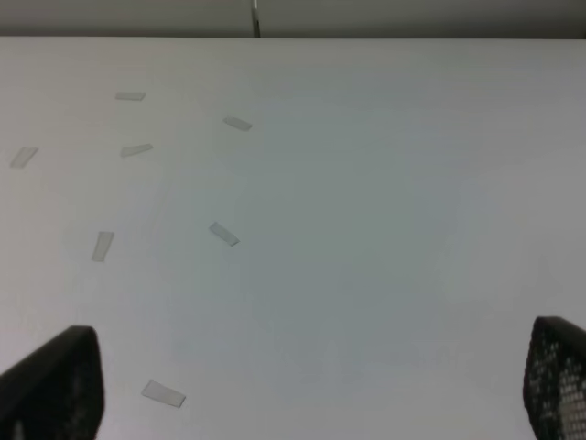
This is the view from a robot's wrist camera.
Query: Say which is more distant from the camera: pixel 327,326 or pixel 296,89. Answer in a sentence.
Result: In terms of distance to the camera, between pixel 327,326 and pixel 296,89 the larger belongs to pixel 296,89.
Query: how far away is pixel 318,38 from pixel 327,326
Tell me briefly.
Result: Going straight from pixel 327,326 to pixel 318,38 covers 42.0 cm.
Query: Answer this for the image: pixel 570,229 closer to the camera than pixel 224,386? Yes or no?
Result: No.
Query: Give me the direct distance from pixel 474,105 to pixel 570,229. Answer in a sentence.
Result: The vector from pixel 474,105 to pixel 570,229 has a length of 17.5 cm.
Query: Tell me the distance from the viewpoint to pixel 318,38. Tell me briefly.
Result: The range from the camera to pixel 318,38 is 68.1 cm.
